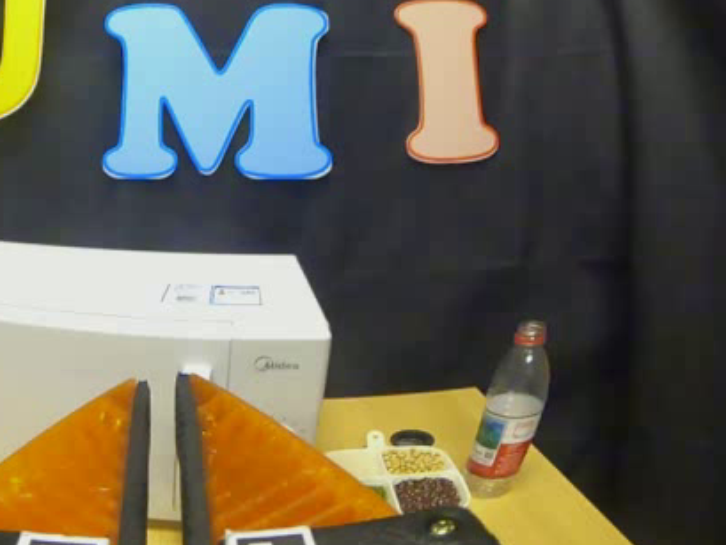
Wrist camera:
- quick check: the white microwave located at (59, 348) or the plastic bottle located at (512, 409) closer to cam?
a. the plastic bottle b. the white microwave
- b
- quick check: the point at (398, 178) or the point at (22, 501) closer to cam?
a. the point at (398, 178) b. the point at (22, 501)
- b
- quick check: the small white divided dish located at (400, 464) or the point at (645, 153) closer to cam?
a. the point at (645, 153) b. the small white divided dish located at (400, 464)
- b
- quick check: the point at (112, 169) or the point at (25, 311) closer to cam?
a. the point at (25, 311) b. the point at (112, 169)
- a
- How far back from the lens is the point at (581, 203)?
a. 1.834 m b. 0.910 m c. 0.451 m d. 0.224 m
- b
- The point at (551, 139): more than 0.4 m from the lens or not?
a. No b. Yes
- b
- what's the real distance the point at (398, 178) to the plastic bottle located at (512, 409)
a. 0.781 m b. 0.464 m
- b
